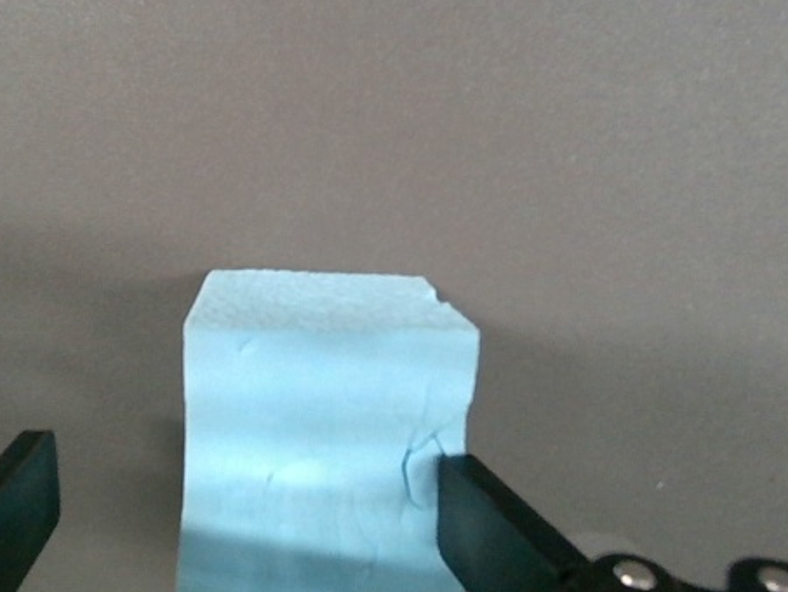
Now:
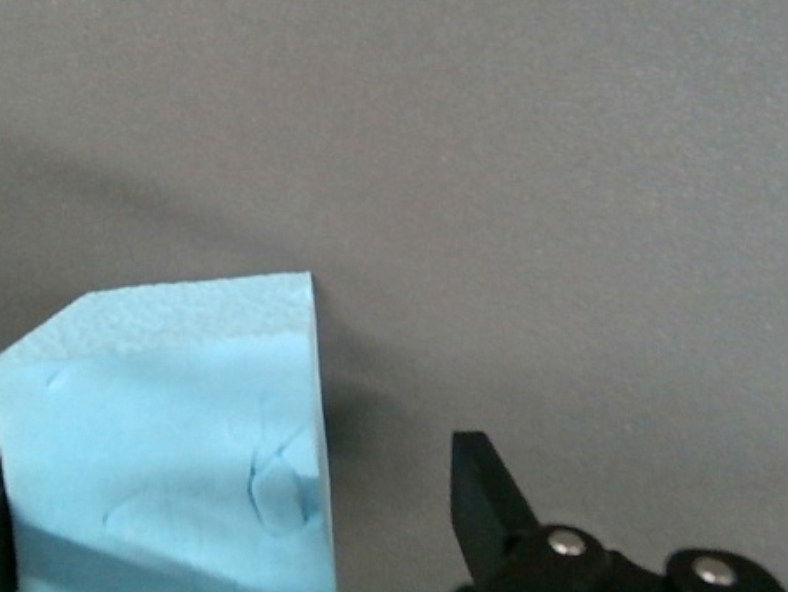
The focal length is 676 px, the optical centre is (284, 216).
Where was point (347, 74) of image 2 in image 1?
[363, 28]
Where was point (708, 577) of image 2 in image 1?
on the gripper
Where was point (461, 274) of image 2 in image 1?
[505, 192]
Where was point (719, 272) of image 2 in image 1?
[749, 143]
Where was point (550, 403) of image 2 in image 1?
[612, 297]
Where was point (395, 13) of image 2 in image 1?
out of view
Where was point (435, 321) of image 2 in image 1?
[489, 240]
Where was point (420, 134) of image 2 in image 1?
[441, 70]
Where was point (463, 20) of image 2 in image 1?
out of view
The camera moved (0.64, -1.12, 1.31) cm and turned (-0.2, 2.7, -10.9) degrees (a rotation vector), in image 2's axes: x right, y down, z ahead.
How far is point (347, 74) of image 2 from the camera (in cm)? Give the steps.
Match in image 1: (363, 28)
Lens distortion: small
Corrected for the turn = (363, 28) rotated by (0.2, -2.7, 10.9) degrees = (365, 42)
Parallax in y = 42 - 74 = -32 px
Pixels from centre = 42 - 216 = -174 px
Depth = (focal length × move down - pixels from centre × move ahead) / parallax = (676 × (-1.12) - (-174) × 1.31) / (-32) = (-757.12 - (-227.94)) / (-32) = -529.18 / (-32) = 16.5 cm
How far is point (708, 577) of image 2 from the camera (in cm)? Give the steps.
Match in image 1: it moves with the camera, so can't triangulate
Depth by eye ≈ 9.3 cm
